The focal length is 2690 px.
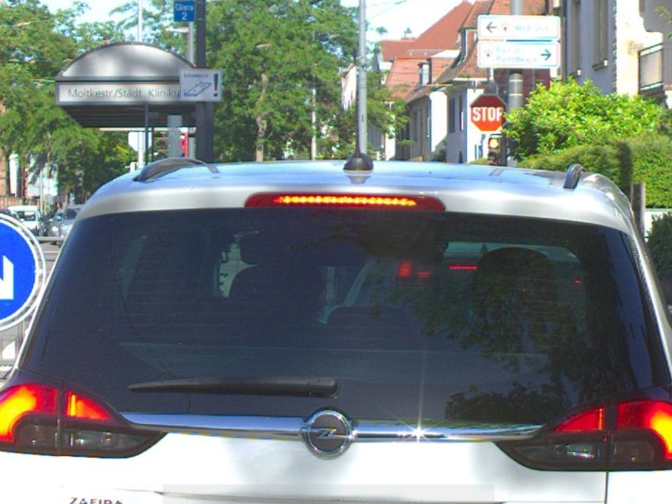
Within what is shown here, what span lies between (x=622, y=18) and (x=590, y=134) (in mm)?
13162

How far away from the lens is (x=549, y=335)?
5.89 metres

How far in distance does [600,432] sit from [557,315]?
0.95 feet

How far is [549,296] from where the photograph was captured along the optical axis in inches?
232

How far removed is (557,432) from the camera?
5.88m

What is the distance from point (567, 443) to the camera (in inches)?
230

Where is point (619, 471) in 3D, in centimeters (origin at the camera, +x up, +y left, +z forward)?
(-47, -61, 578)

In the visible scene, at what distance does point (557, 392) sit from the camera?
5873 millimetres

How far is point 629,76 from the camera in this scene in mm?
68721

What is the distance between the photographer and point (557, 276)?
5.85 m

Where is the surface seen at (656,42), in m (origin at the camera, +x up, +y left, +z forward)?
(5.17, -7.98, 66.88)

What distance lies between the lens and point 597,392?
5.85m

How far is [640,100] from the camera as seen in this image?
59.5 meters

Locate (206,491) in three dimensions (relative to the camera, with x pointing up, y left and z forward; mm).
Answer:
(-518, 282, 5863)
